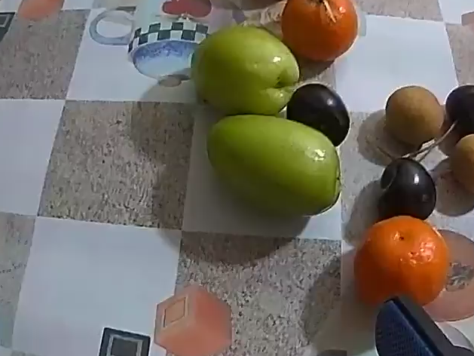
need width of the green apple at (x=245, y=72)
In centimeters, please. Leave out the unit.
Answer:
4.4
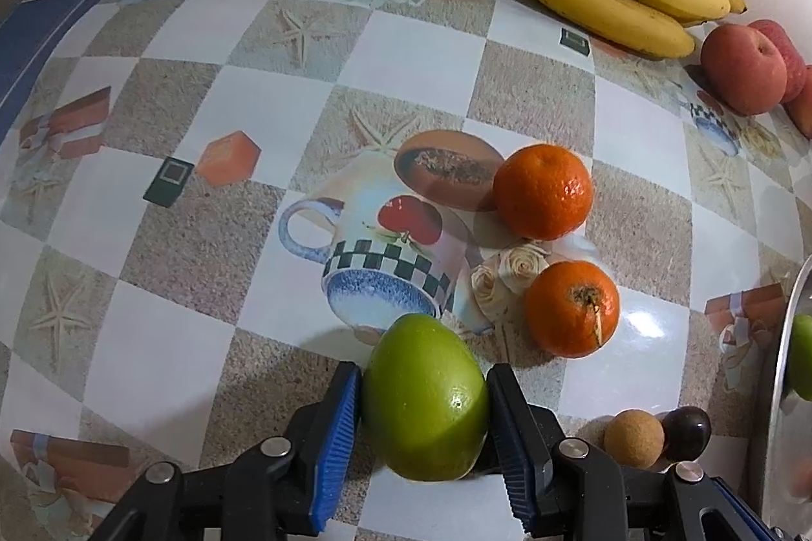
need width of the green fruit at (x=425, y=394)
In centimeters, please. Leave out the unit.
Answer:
3.7
